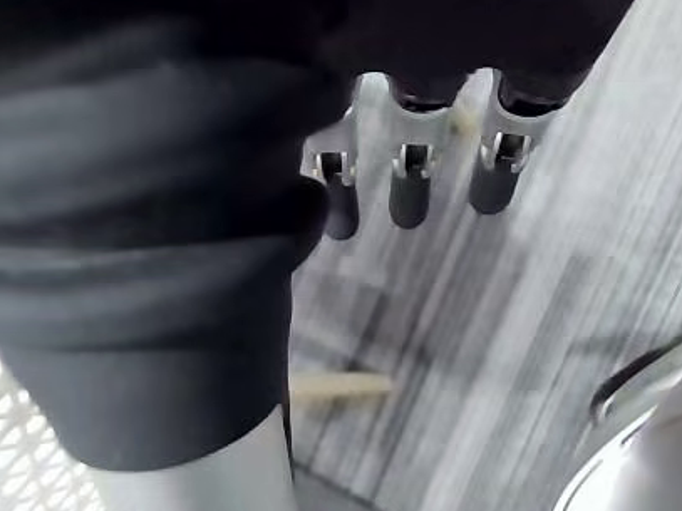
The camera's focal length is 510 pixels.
In this image, the depth of the surface at (17, 453) is roughly 0.219 m.
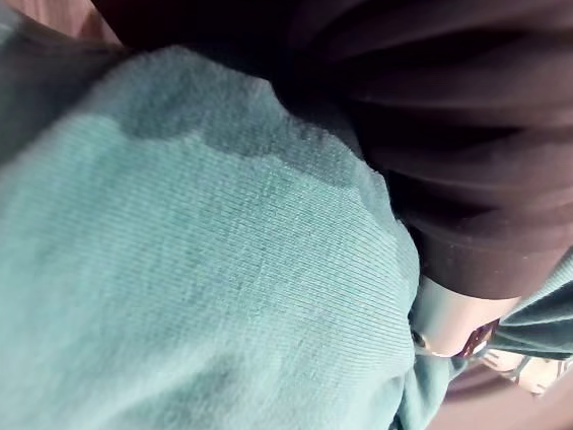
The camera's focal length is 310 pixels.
In this image, the depth of the surface at (300, 420) is roughly 0.056 m.
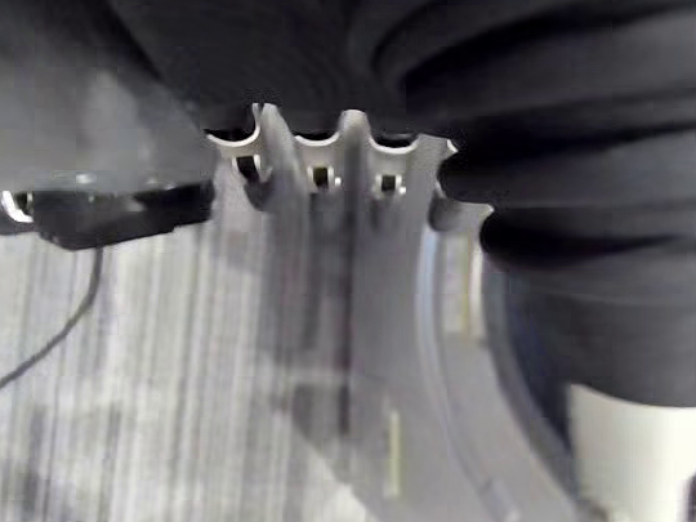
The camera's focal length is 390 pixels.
In this image, the depth of the surface at (592, 339) is roughly 0.073 m.
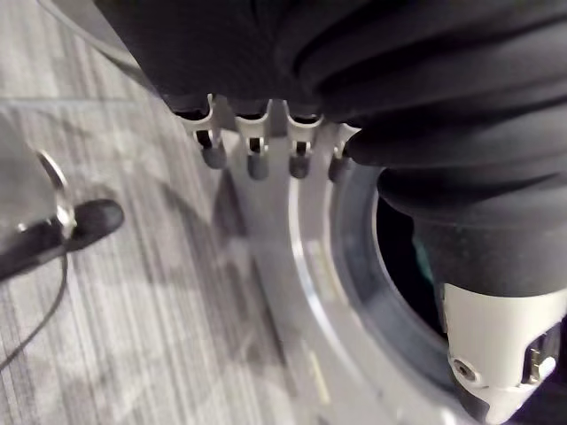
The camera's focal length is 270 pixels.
In this image, the depth of the surface at (459, 260) is roughly 0.065 m.
